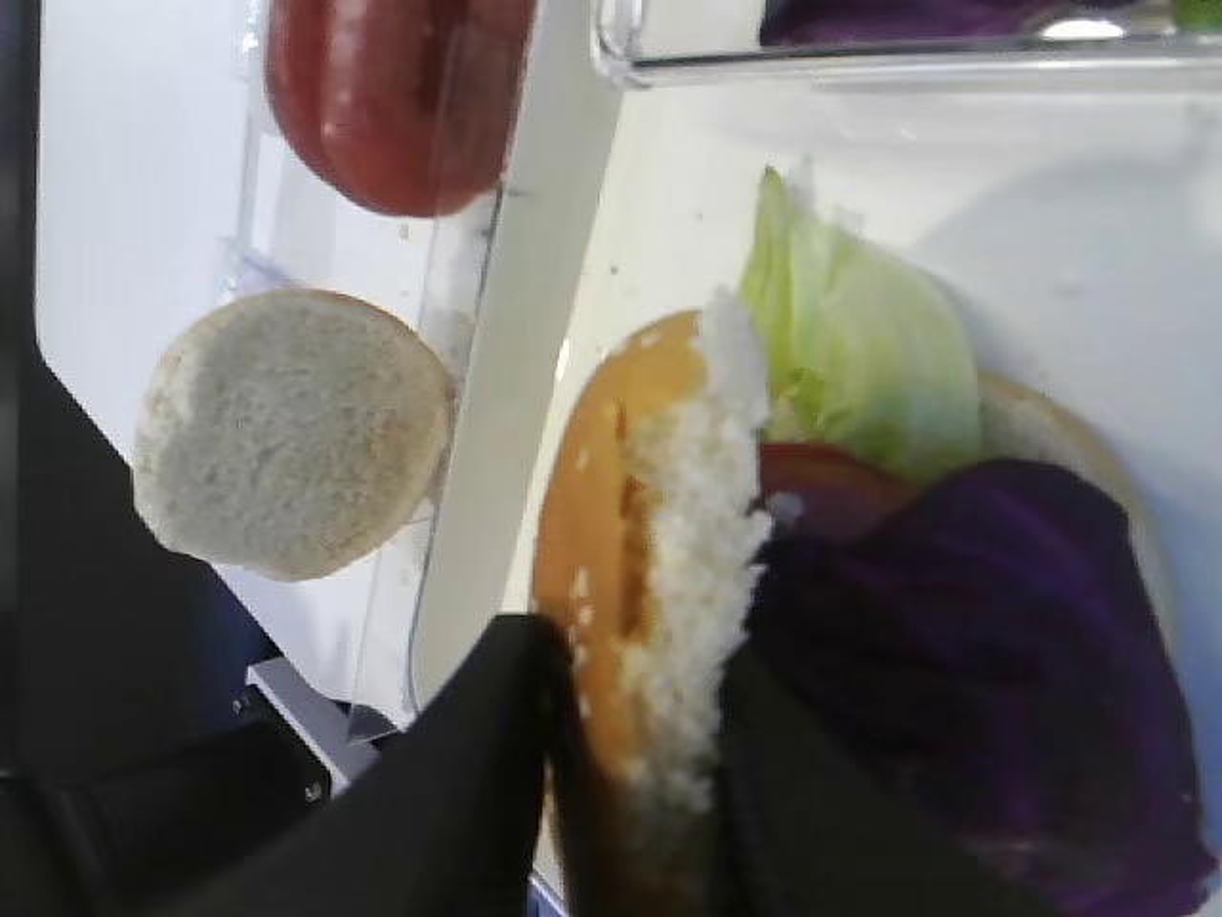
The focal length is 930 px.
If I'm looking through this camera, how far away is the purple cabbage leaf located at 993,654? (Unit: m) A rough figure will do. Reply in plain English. Approximately 0.13 m.
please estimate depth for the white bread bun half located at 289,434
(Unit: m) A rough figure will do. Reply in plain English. 0.26 m.
